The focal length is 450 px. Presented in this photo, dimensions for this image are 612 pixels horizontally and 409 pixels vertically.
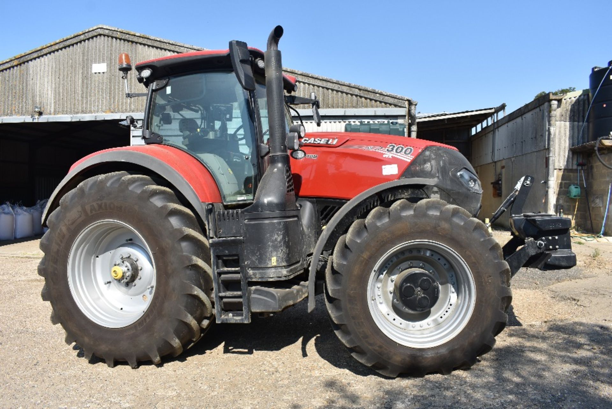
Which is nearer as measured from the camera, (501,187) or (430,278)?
(430,278)

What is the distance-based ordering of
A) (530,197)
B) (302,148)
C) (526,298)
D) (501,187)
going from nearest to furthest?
(302,148) < (526,298) < (530,197) < (501,187)

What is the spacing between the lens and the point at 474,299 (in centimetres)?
315

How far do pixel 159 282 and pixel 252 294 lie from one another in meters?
0.72

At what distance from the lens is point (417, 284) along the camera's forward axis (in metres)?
3.23

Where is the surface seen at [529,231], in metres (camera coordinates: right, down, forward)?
(1.78, 0.22, 3.58)

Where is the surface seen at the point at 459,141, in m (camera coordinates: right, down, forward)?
(7.02, -2.89, 20.61)

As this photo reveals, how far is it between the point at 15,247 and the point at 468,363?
12.2m

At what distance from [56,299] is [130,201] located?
106 centimetres

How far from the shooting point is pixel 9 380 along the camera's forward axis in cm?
328

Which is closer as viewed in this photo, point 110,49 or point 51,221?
point 51,221

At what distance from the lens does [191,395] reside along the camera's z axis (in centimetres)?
298

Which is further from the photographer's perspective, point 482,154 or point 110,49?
point 482,154

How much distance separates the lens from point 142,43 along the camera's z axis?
12289 millimetres

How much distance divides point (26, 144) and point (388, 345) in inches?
762

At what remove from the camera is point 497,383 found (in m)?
3.00

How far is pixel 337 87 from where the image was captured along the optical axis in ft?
37.9

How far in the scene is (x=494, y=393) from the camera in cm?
285

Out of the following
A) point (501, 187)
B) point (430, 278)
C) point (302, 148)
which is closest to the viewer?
point (430, 278)

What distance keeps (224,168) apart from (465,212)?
6.21 feet

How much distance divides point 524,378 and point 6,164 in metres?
19.3

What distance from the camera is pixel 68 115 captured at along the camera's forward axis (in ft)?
41.5

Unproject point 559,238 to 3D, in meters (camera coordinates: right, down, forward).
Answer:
(2.00, 0.27, 3.54)
